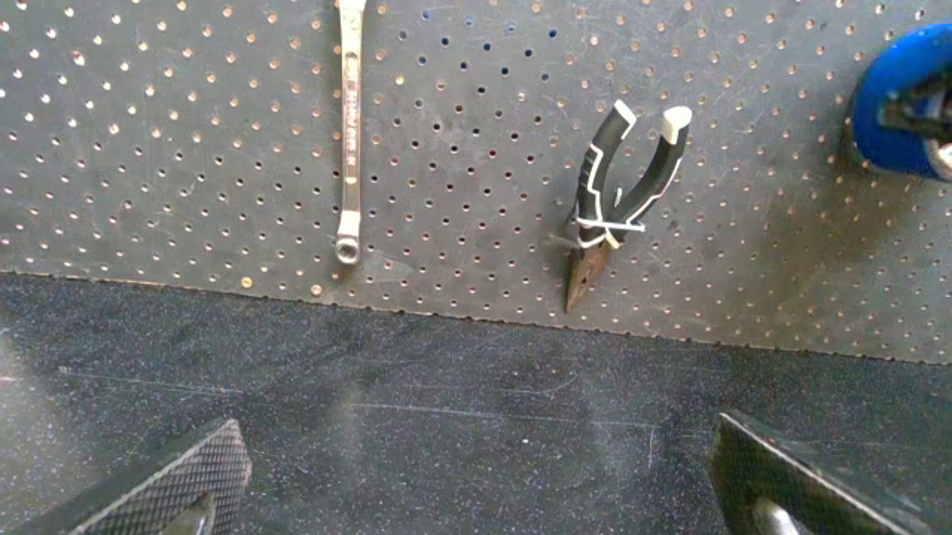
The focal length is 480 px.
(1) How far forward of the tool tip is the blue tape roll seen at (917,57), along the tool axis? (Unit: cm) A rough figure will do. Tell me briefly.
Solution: 25cm ahead.
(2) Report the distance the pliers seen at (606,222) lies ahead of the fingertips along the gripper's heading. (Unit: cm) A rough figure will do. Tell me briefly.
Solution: Still 23cm.
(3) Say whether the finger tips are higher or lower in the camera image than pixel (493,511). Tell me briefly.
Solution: In the camera image, the finger tips appear higher than pixel (493,511).
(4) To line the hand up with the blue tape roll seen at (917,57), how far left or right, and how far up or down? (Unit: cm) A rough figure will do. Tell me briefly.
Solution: 25cm to the right and 6cm up, then it's aligned.
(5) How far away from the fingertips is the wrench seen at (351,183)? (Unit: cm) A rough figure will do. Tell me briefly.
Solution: I'd put it at 26cm.
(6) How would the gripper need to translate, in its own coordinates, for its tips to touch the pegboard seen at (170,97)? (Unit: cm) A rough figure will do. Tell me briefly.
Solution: Roughly 20cm to the left, 4cm up and 24cm forward.
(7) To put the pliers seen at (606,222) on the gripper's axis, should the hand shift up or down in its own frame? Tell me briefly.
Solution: The gripper should go down.
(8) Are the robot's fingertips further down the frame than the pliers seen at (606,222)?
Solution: Yes.
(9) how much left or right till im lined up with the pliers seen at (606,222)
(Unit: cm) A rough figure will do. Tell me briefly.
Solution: My estimate is 8cm to the right.
